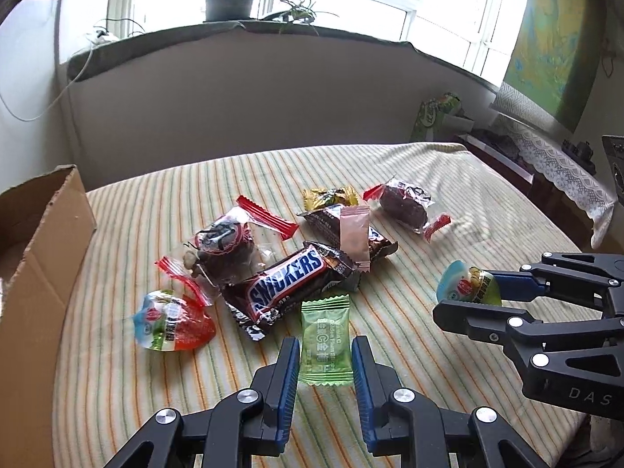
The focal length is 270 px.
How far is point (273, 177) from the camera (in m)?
0.26
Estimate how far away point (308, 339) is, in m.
0.13
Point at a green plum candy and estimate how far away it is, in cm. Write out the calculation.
Pixel: (324, 342)
Edge pixels: (323, 298), (326, 385)
Span in the image = √((326 - 323)² + (385 - 298)²) = 87 px
True span ≈ 4.3 cm
Depth = focal length × true span / span in the image = 270 × 4.3 / 87 = 13.3 cm
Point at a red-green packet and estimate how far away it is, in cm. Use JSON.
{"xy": [170, 325], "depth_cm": 12.7}
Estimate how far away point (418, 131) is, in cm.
86.0
